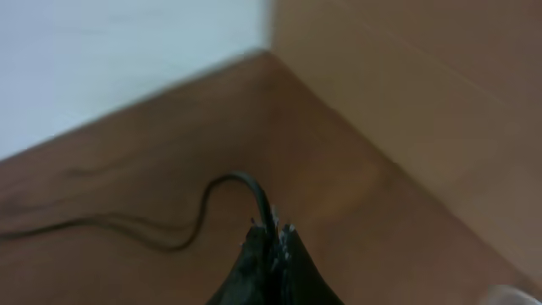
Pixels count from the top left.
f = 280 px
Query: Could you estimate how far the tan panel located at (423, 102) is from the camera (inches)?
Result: 13.6 inches.
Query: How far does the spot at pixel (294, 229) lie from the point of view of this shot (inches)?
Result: Estimated at 13.9 inches.
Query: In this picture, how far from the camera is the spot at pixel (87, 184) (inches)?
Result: It's roughly 14.5 inches from the lens.
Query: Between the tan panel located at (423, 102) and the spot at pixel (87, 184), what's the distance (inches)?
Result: The distance is about 17.9 inches.
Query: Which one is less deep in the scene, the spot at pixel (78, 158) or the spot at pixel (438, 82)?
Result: That's the spot at pixel (438, 82).
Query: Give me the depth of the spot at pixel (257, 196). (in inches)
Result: Roughly 14.9 inches.
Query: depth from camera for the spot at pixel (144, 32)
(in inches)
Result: Approximately 14.5 inches.
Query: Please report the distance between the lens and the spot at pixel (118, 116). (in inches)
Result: Approximately 17.1 inches.
